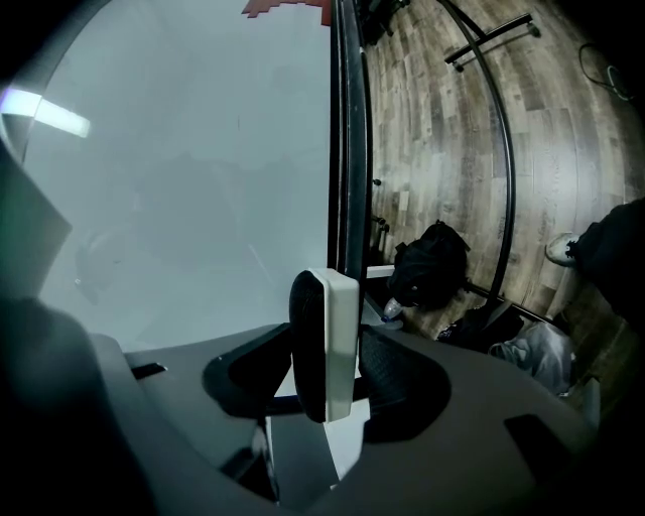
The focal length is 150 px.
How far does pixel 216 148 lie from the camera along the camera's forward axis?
8.6 cm

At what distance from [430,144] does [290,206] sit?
131.7cm

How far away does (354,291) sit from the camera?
8.6 cm

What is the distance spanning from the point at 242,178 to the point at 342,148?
82 millimetres

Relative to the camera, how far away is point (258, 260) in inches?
4.49

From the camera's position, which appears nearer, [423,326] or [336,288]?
[336,288]

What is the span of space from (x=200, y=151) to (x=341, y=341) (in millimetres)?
164

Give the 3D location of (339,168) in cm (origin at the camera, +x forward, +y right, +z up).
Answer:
(11.3, 1.5, 6.9)

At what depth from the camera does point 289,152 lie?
0.101 metres

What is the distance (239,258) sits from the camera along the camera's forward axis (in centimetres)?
11.0

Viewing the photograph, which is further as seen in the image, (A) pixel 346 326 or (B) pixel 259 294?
(B) pixel 259 294

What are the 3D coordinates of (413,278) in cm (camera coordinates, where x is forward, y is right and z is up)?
(84.1, 56.8, -15.2)

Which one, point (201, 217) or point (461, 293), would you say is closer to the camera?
point (201, 217)

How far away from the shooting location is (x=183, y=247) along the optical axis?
95 mm

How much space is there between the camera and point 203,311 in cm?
11.1

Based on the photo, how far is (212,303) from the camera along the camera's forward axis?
112mm

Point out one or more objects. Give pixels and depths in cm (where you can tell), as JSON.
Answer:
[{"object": "whiteboard", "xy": [181, 171]}, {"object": "black bag", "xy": [432, 264], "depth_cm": 76.7}, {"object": "eraser", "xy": [341, 324], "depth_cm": 8.5}, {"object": "floor", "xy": [434, 130], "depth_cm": 74.0}]

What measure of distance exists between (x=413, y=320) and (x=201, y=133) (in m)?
1.581
